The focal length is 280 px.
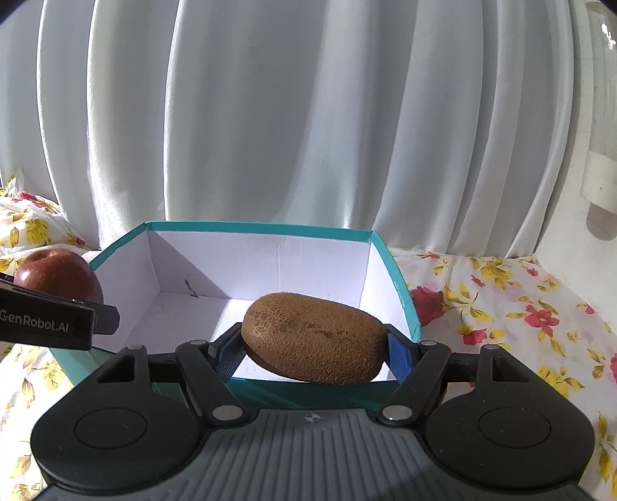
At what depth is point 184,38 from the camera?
28.1 cm

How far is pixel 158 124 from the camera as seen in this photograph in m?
0.364

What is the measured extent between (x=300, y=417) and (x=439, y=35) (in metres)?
0.484

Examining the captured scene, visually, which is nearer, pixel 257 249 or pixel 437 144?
pixel 257 249

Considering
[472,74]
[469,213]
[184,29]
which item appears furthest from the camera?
[469,213]

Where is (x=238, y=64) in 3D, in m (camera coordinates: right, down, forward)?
(-0.105, -0.277, 0.330)

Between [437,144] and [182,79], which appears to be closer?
[182,79]

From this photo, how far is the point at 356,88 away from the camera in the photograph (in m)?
0.354

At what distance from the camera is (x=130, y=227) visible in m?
0.440

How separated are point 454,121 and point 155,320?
1.686 ft

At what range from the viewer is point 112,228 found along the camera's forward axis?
440 mm

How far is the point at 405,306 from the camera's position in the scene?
21.0 centimetres

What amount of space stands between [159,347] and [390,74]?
476mm

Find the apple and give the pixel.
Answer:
(58, 276)

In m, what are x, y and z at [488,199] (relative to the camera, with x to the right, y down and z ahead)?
(0.319, -0.110, 0.445)

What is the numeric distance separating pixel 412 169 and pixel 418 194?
4.6cm

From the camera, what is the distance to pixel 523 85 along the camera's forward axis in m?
0.328

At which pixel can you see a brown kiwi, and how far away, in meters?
[312, 339], 0.114 meters

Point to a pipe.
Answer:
[602,154]

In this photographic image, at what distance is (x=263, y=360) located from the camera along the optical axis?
115 mm
